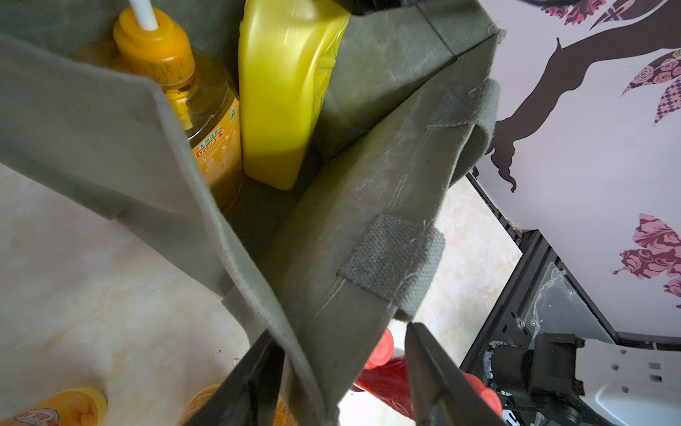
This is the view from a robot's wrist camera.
(1) wrist view, fingers at the orange pump bottle at (206,110), up or down?
Solution: Should be up.
(2) To grab the big yellow bottle at (283,93), do I steer left or right?
Solution: That's left.
(3) Would the gripper have to move left or right to meet the orange pump bottle at (206,110)?
Solution: Left.
(4) Would moving the gripper 2.2 inches in its pointing direction leave it still before the orange pump bottle at (206,110)?
Solution: yes
(5) Moving forward 10 inches along where it's aimed, does the hand stay short of the big yellow bottle at (283,93)?
Solution: no
